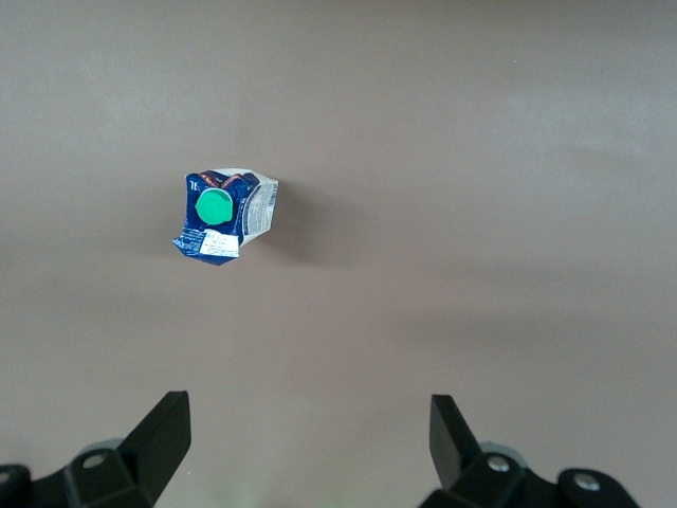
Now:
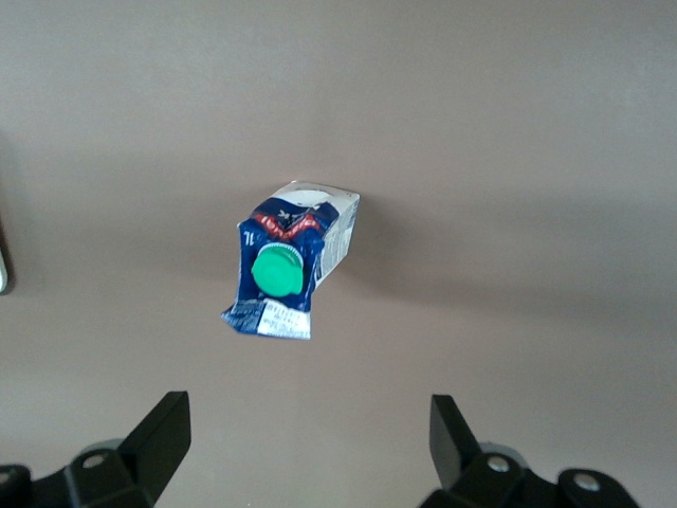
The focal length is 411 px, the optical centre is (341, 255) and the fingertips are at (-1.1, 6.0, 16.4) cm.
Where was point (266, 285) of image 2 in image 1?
[205, 217]
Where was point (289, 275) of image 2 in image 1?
[222, 208]
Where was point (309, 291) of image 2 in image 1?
[237, 223]
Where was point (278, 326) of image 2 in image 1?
[215, 248]
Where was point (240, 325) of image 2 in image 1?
[187, 248]
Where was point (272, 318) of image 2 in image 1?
[210, 243]
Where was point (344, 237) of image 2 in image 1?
[266, 212]
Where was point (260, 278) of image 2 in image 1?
[202, 212]
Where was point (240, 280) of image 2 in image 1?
[186, 215]
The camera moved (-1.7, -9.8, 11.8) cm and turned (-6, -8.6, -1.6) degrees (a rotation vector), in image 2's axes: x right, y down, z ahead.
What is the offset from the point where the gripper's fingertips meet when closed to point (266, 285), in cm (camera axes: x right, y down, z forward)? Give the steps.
Match in image 1: (205, 217)
Lens distortion: small
Corrected for the turn = (205, 217) rotated by (6, 8.6, 1.6) degrees = (271, 172)
Disparity in y = 172 - 285 = -113 px
Pixels from centre = 172 - 255 = -83 px
Depth = (focal length · move down - pixels from centre · move ahead) / disparity = (411 · (-9.8) - (-83) · 11.8) / (-113) = (-4027.8 - (-979.4)) / (-113) = -3048.4 / (-113) = 27.0 cm
Right of the camera = (x - centre x) · depth / focal length = (266 - 341) · 27.0 / 411 = -4.9 cm
Down from the camera = (y - centre y) · depth / focal length = (285 - 255) · 27.0 / 411 = 2.0 cm
From the fingertips = (right, down, depth) - fingertips = (-4.9, 2.0, 27.0) - (-1.1, 6.0, 16.4) = (-3.8, -4.0, 10.6) cm
Would closing now pinch that exact spot? no
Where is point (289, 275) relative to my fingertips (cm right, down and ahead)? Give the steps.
Match in image 1: (222, 208)
Lens distortion: small
Corrected for the turn = (222, 208) rotated by (6, 8.6, 1.6) degrees = (287, 163)
Disparity in y = 163 - 275 = -112 px
Pixels from centre = 163 - 255 = -92 px
Depth = (focal length · move down - pixels from centre · move ahead) / disparity = (411 · (-9.8) - (-92) · 11.8) / (-112) = (-4027.8 - (-1085.6)) / (-112) = -2942.2 / (-112) = 26.3 cm
Right of the camera = (x - centre x) · depth / focal length = (289 - 341) · 26.3 / 411 = -3.3 cm
Down from the camera = (y - centre y) · depth / focal length = (275 - 255) · 26.3 / 411 = 1.3 cm
From the fingertips = (right, down, depth) - fingertips = (-3.3, 1.3, 26.3) - (-1.1, 6.0, 16.4) = (-2.2, -4.7, 9.9) cm
Would closing now pinch that exact spot? no
